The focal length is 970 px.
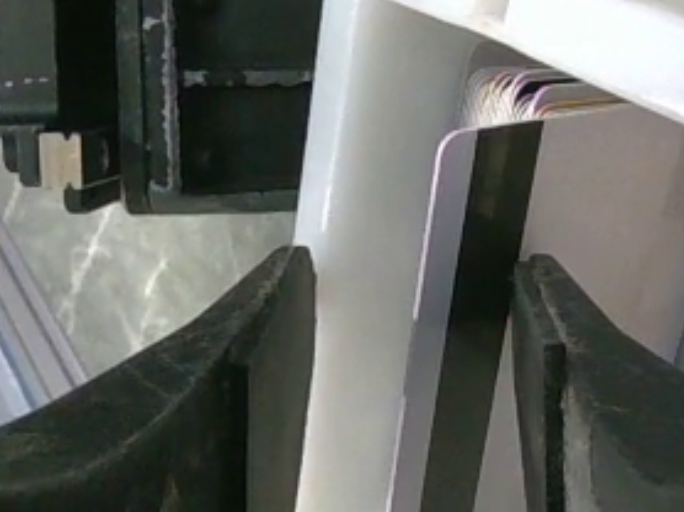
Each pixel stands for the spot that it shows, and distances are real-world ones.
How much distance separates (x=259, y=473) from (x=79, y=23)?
0.090 m

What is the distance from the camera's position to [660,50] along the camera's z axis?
0.323 feet

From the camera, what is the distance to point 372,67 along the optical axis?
0.139 m

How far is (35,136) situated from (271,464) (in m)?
0.068

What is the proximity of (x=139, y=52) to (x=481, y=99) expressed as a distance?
0.204ft

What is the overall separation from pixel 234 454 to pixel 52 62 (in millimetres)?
83

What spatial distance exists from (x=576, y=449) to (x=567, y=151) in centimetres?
5.7

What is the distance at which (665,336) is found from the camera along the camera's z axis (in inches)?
6.87

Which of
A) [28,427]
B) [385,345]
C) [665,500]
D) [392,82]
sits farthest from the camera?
[385,345]

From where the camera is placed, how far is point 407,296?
0.522 ft

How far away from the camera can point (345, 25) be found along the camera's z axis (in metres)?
0.137

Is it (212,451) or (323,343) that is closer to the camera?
(212,451)

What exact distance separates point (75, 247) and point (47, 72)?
1.037 ft

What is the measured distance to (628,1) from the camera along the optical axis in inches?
4.00

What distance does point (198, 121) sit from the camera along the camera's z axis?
17.5 cm

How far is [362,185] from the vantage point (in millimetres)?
148

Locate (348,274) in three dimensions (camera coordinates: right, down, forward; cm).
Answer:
(0.1, 0.3, 15.5)

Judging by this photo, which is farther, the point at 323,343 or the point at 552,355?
the point at 323,343

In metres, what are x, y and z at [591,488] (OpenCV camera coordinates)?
(0.021, 0.019, 0.080)

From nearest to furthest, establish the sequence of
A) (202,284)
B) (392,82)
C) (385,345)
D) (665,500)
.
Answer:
(665,500), (392,82), (385,345), (202,284)

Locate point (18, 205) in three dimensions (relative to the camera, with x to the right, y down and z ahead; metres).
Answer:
(-0.167, -0.028, 0.524)

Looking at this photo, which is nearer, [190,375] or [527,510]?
[190,375]

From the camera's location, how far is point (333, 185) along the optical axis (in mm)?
148
